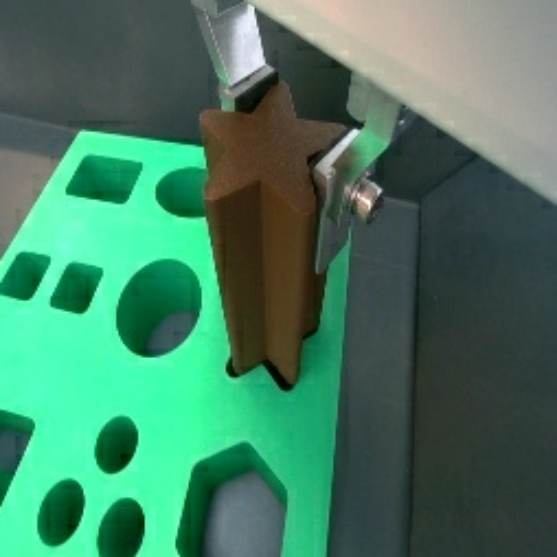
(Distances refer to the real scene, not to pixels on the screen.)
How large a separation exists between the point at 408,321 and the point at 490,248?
0.214ft

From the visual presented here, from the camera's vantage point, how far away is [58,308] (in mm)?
218

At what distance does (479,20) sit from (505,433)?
0.563ft

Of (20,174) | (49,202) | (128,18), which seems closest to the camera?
(49,202)

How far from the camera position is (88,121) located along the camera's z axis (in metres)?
0.353

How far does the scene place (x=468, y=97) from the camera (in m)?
0.068

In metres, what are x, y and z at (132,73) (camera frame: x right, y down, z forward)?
(-0.136, -0.144, 0.314)

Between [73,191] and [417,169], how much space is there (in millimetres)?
281

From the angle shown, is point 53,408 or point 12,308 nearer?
point 53,408

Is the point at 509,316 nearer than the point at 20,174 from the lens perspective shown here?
Yes

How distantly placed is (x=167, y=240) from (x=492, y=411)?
0.690 ft

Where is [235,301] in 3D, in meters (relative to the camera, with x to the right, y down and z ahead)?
(-0.018, 0.007, 0.142)

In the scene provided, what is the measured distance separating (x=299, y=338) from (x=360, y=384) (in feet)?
0.346

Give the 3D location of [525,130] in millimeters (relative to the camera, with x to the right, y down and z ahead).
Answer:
(46, -21, 65)

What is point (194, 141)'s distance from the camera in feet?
1.110

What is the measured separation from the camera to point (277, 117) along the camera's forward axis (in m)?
0.134

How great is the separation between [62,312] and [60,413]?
0.163ft

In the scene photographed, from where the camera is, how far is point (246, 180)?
0.113 m

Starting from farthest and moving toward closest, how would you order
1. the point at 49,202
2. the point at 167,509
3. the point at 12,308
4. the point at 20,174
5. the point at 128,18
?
the point at 20,174
the point at 128,18
the point at 49,202
the point at 12,308
the point at 167,509

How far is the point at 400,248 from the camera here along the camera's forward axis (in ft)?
0.945

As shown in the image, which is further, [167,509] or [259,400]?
[259,400]

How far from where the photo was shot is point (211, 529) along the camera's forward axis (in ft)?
0.654

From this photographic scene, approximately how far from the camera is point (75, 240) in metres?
0.232
